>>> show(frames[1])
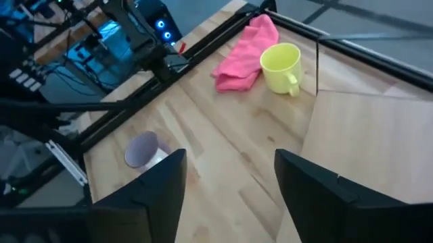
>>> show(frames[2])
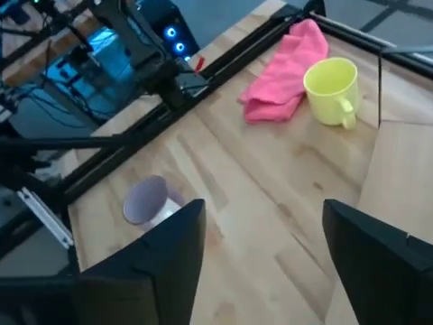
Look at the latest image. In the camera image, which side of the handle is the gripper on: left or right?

left

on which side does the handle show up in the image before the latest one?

right

